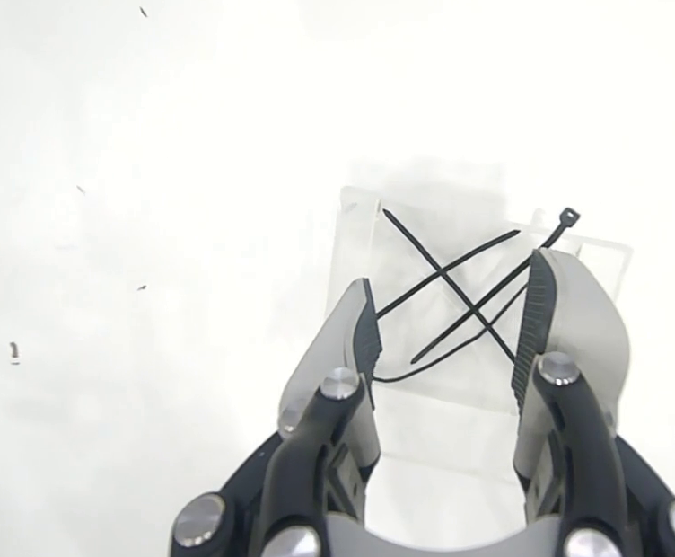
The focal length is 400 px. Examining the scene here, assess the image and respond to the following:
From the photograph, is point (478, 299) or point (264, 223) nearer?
point (478, 299)

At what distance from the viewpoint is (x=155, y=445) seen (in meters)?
0.241

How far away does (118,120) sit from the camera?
0.654 feet

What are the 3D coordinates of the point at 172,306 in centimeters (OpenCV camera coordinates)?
(-7.2, 1.3, 21.6)

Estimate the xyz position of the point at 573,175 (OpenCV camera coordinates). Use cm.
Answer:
(9.4, -4.2, 14.2)

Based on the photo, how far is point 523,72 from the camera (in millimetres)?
139

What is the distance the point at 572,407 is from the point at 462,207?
0.105 metres

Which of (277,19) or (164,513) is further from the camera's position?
(164,513)

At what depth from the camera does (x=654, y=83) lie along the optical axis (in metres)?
0.124

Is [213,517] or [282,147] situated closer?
[213,517]

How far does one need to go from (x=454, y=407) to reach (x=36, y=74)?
0.228m

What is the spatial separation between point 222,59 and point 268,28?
0.023m

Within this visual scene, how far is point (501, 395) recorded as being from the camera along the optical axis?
6.87 inches

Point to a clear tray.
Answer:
[600, 248]

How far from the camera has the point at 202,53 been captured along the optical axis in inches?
7.07

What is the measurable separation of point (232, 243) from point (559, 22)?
162 millimetres

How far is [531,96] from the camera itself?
140mm

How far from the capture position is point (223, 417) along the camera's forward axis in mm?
225
